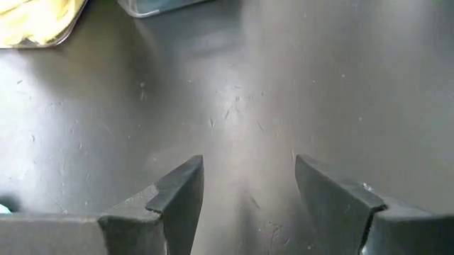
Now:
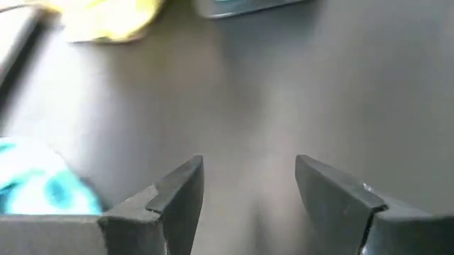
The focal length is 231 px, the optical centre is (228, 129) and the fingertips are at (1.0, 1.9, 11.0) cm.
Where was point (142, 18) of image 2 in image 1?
[64, 21]
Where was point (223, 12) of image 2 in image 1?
[151, 10]
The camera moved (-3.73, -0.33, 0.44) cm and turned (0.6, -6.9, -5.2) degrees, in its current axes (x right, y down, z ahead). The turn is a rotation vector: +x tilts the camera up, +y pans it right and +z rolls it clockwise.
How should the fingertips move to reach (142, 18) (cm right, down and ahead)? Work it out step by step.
Match in image 1: (64, 21)
Lens distortion: small
With the camera's turn undone = (64, 21) rotated by (-0.6, 6.9, 5.2) degrees = (113, 19)
Disparity in x = 113 - 142 = -29 px
Pixels from centre = 113 - 228 = -115 px
Depth = (focal length * move right - pixels from centre * move ahead) / disparity = (231 * (-3.73) - (-115) * 0.44) / (-29) = (-861.63 - (-50.6)) / (-29) = -811.03 / (-29) = 28.0 cm
Right of the camera: about -10.6 cm
Down from the camera: about -13.7 cm
From the fingertips = (right, down, depth) - fingertips = (-10.6, -13.7, 28.0) - (1.0, 1.9, 11.0) = (-11.6, -15.6, 17.0) cm
Between the fingers? no
